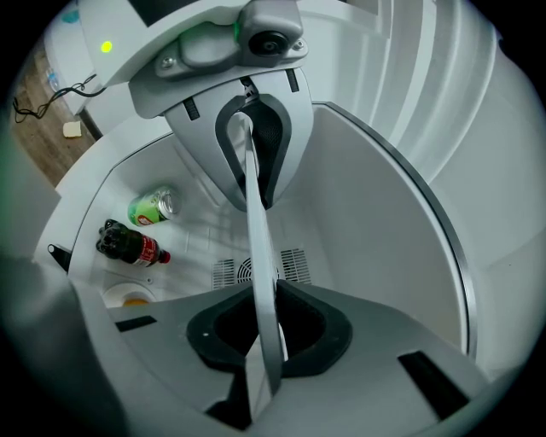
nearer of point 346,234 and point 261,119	point 261,119
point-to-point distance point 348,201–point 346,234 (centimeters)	5
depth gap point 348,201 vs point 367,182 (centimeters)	3
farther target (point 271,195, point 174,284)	point 174,284
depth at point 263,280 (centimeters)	7
